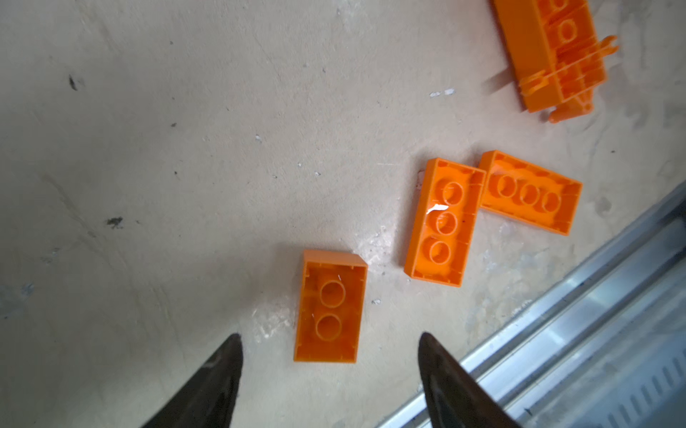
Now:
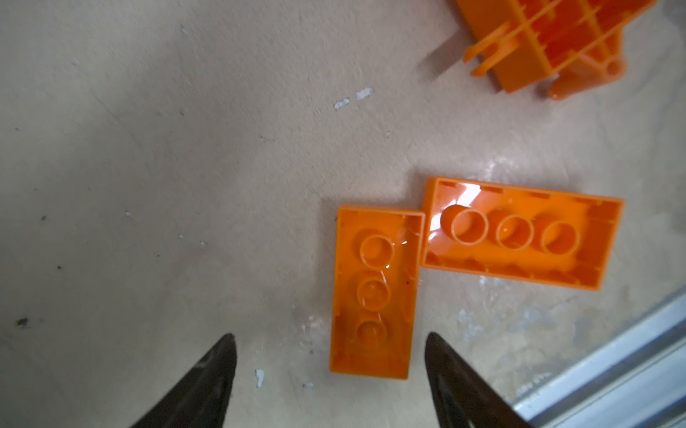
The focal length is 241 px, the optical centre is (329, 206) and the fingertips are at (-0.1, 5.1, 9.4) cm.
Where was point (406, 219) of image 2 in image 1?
[473, 174]
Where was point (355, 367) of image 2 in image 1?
[429, 274]
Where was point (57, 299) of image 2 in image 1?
[163, 203]
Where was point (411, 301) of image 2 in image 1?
[470, 229]
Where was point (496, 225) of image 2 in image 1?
[520, 188]
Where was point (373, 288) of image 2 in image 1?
[446, 219]
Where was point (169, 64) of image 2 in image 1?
[322, 32]
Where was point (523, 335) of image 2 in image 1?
[519, 272]
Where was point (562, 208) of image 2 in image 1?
[551, 186]
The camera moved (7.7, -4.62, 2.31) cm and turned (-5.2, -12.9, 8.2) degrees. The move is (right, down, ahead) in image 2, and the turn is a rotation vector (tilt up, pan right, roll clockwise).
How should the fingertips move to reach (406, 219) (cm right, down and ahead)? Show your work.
Match in image 1: (473, 174)
Lens distortion: small
With the camera's turn undone = (473, 174) rotated by (5.2, 12.9, -8.2) degrees = (555, 114)
Disparity in x = 555 - 406 = 149 px
Pixels from centre = 555 - 329 = 226 px
Depth = (focal length · move right - pixels from centre · move ahead) / disparity = (241 · 7.7 - 226 · 2.31) / 149 = (1855.7 - 522.06) / 149 = 1333.64 / 149 = 9.0 cm
Right of the camera = (x - centre x) · depth / focal length = (406 - 329) · 9.0 / 241 = 2.9 cm
Down from the camera = (y - centre y) · depth / focal length = (219 - 206) · 9.0 / 241 = 0.5 cm
Offset = (right, down, depth) - fingertips = (2.9, 0.5, 9.0) - (-0.1, 5.1, 9.4) = (3.0, -4.6, -0.4) cm
Between the fingers? no
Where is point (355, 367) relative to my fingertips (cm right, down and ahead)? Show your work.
Match in image 1: (429, 274)
Lens distortion: small
With the camera's turn undone = (429, 274) rotated by (5.2, 12.9, -8.2) degrees = (506, 238)
Disparity in x = 506 - 355 = 151 px
Pixels from centre = 506 - 329 = 177 px
Depth = (focal length · move right - pixels from centre · move ahead) / disparity = (241 · 7.7 - 177 · 2.31) / 151 = (1855.7 - 408.87) / 151 = 1446.83 / 151 = 9.6 cm
Right of the camera ≈ 1.0 cm
Down from the camera ≈ 6.0 cm
Offset = (right, down, depth) - fingertips = (1.0, 6.0, 9.6) - (-0.1, 5.1, 9.4) = (1.1, 0.9, 0.2) cm
Between the fingers? yes
